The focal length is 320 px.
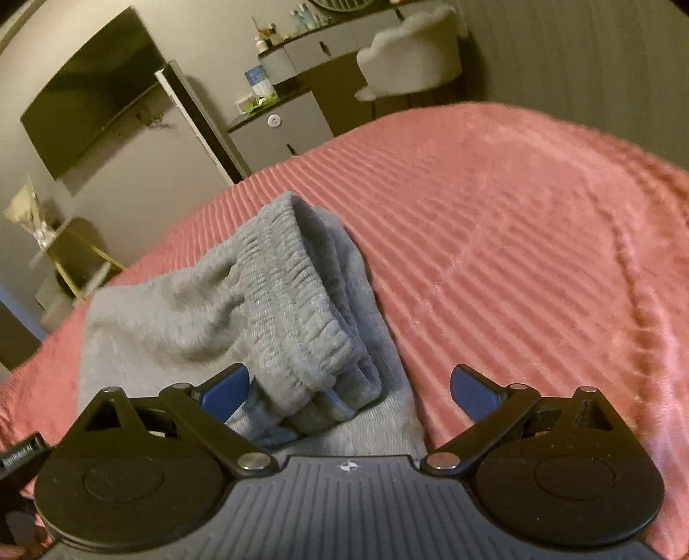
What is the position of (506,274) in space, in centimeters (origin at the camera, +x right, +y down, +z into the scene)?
(10.2, -1.1, 19.5)

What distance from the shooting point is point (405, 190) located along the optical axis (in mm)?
307

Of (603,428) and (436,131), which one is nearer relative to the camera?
(603,428)

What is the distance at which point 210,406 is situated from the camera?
0.299 ft

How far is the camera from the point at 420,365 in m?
0.178

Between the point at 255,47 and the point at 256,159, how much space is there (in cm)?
62.7

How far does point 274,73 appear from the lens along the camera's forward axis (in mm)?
1070

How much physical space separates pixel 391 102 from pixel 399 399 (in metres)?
1.381

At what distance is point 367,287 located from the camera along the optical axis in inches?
8.57

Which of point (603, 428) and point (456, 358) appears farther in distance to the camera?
point (456, 358)

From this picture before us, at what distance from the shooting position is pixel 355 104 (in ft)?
3.891

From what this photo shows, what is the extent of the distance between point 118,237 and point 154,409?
7.182ft

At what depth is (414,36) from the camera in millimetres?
780

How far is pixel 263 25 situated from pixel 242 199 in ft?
4.315

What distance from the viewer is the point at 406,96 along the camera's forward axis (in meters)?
1.180

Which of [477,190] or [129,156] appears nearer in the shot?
[477,190]

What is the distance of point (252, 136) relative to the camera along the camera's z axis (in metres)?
1.146

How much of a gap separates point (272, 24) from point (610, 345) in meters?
1.661

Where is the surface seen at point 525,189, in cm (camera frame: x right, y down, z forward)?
(15.4, -9.2, 24.5)

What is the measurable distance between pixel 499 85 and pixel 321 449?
1.431m

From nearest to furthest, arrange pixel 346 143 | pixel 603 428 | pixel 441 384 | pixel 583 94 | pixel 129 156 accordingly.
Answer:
pixel 603 428 → pixel 441 384 → pixel 346 143 → pixel 583 94 → pixel 129 156

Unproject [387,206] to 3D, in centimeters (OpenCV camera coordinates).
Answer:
(3.3, -8.3, 29.8)

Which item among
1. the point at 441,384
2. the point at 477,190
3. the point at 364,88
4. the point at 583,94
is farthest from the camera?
the point at 364,88
